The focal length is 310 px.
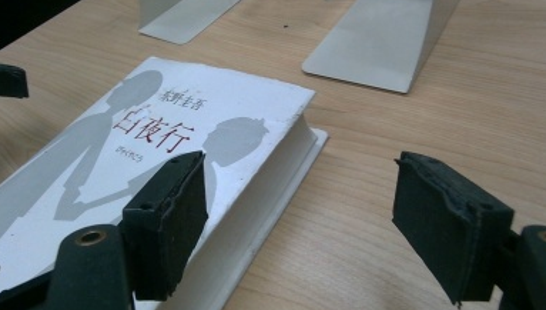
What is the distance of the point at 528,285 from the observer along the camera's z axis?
5.3cm

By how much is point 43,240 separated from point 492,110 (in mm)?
244

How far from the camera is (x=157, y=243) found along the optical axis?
66 mm

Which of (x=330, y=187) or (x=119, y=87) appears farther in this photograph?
(x=119, y=87)

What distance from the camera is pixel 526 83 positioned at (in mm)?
183

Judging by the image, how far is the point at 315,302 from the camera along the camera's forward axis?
14.1cm

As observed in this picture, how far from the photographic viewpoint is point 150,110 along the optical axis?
188mm

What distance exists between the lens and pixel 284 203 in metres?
0.175

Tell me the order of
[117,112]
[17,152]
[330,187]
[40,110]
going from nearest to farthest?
[330,187], [117,112], [17,152], [40,110]

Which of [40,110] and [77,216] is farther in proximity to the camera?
[40,110]

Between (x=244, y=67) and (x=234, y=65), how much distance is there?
0.012 metres

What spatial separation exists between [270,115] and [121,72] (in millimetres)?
224

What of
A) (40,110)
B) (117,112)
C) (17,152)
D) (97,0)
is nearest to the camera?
(117,112)

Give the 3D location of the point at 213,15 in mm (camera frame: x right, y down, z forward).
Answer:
(-66, -154, 339)

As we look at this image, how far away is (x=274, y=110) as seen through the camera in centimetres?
16.1

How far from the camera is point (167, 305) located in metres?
0.125

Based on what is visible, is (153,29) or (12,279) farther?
(153,29)

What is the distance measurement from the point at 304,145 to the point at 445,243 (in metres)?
0.123

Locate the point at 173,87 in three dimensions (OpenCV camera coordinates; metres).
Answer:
(-0.063, -0.043, 0.196)

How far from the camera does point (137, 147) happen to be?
0.168 meters

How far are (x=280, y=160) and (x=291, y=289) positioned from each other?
68 millimetres

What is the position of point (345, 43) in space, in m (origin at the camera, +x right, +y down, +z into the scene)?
(0.058, -0.089, 0.246)

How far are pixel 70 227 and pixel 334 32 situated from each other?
0.759ft
